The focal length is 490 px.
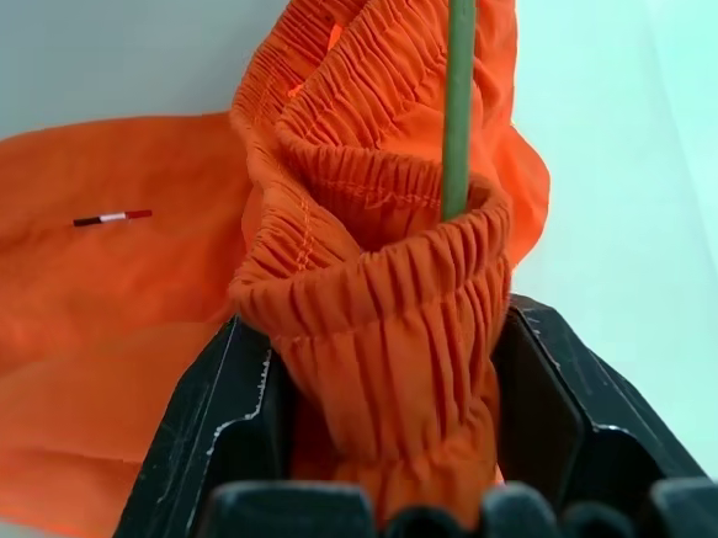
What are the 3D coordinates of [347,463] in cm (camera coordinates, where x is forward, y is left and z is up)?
(6.4, 0.1, -2.5)

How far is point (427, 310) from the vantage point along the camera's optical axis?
0.06 metres

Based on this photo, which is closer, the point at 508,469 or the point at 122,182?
the point at 508,469

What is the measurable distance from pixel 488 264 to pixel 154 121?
223 millimetres

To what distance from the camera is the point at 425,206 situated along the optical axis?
0.254 ft

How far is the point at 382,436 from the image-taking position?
62mm

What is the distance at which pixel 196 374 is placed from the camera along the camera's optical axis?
0.06 meters

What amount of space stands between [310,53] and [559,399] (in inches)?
4.20

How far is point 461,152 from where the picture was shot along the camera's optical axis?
0.227 feet

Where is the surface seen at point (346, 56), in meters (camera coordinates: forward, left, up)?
(0.099, 0.003, 0.044)

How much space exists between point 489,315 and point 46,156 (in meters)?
0.22

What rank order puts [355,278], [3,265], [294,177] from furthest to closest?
[3,265], [294,177], [355,278]

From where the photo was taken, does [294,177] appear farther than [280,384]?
Yes

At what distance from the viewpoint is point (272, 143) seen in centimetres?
9.8

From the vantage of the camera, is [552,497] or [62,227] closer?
[552,497]

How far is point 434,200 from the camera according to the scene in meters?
0.08

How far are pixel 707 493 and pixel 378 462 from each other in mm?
37

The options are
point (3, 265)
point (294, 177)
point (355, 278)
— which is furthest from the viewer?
point (3, 265)

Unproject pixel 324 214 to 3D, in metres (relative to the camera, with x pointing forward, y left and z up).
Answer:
(0.081, 0.006, 0.009)

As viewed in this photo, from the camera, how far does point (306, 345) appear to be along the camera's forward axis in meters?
0.06

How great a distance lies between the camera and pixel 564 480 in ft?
0.20
